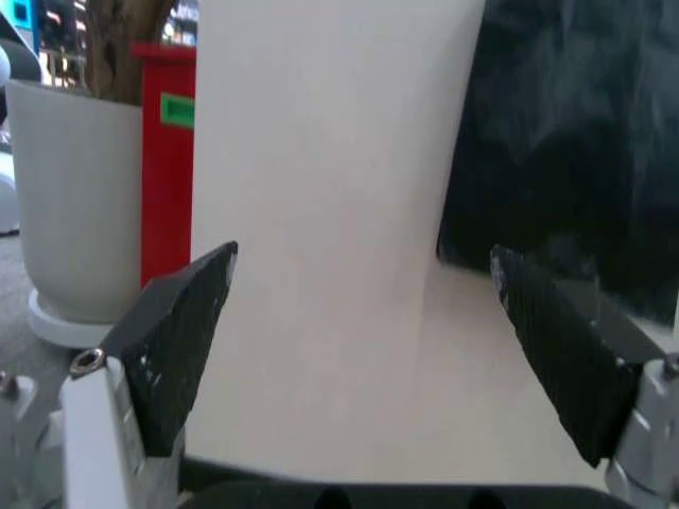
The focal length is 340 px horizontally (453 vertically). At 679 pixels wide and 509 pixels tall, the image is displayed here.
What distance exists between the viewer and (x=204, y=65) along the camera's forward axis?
0.494m

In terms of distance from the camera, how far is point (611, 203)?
1.498 ft

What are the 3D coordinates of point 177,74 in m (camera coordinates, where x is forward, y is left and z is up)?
(0.653, 0.305, 0.261)

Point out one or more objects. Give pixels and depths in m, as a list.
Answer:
- bag (573, 148): 0.446 m

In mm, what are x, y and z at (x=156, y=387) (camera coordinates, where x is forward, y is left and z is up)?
(81, 43, -23)

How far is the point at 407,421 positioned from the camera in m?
0.582

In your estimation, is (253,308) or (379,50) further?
(253,308)

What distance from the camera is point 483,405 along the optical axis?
565 millimetres

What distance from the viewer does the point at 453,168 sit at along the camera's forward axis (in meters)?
0.467

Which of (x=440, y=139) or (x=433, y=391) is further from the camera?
(x=433, y=391)

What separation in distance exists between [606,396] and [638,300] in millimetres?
544

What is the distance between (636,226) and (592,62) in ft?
0.588

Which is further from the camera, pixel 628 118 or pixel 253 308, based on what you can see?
pixel 253 308

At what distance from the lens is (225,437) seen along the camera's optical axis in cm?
61.3

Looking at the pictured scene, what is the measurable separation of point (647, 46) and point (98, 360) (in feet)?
1.901

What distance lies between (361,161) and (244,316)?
0.872 ft

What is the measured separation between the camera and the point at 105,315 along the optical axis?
0.822 m

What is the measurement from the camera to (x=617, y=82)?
421 millimetres
